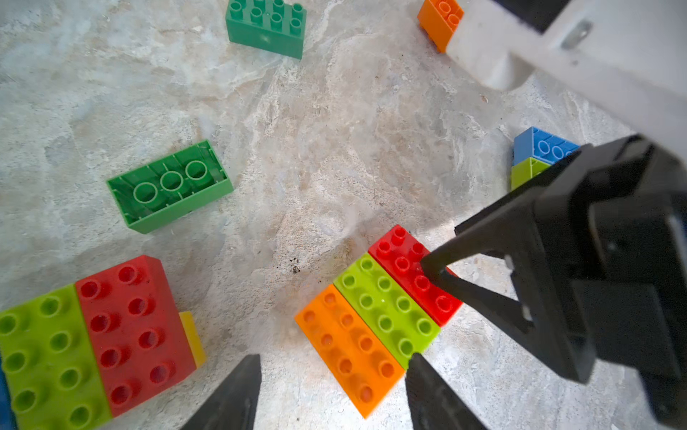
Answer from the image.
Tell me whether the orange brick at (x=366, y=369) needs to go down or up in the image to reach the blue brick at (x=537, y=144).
Up.
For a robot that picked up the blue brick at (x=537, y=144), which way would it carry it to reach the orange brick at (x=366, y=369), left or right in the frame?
Left.
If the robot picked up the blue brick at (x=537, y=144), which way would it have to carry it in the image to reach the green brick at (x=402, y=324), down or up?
Down.
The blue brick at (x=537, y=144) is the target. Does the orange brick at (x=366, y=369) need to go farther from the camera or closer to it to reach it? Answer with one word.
Farther.
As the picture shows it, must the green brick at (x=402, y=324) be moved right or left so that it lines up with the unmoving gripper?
Left.
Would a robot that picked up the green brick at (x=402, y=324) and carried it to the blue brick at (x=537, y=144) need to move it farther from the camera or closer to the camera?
Farther.
